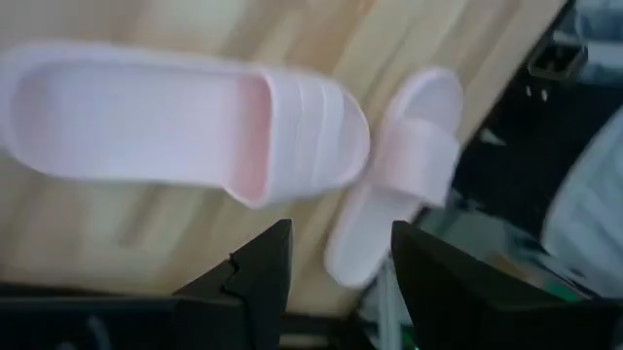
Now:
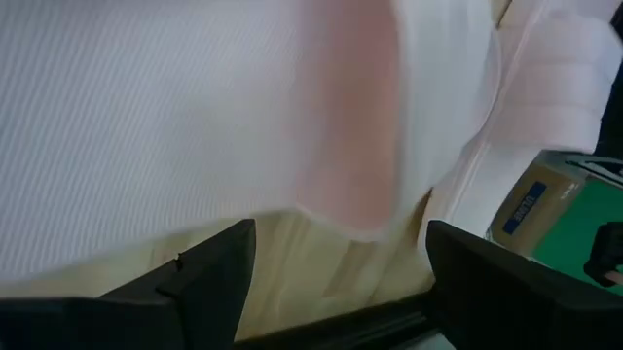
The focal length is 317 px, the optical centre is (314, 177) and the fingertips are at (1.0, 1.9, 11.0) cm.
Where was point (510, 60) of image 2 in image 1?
[382, 133]
